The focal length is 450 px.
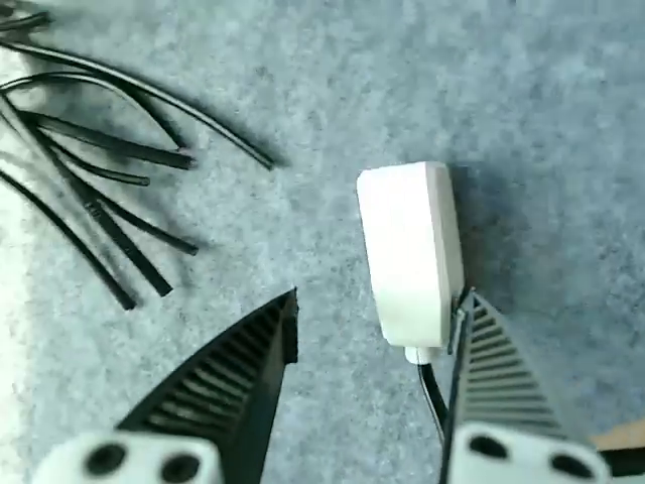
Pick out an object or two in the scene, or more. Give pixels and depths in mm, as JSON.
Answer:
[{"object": "white outlet socket block", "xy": [408, 252], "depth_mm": 126}]

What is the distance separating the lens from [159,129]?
0.533 ft

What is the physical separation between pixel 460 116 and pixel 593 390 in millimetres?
92

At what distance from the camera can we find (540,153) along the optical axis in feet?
0.425

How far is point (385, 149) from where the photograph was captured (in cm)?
14.2

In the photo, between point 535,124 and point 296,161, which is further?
point 296,161

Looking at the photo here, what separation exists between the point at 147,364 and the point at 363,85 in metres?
0.137

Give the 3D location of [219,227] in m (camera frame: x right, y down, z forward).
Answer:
(-0.037, -0.005, 0.164)

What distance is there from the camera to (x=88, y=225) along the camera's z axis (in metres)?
0.181

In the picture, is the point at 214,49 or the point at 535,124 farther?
the point at 214,49

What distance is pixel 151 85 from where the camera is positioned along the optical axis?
16.0cm

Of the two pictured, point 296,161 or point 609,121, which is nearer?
point 609,121

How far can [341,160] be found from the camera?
14.6 cm

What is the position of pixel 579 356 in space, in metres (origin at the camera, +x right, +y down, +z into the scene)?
(0.077, 0.034, 0.137)

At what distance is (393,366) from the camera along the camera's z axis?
6.11 inches

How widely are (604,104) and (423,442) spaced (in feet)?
0.389

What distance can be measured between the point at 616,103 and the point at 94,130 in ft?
0.537

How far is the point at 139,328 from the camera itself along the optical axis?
18.3 cm
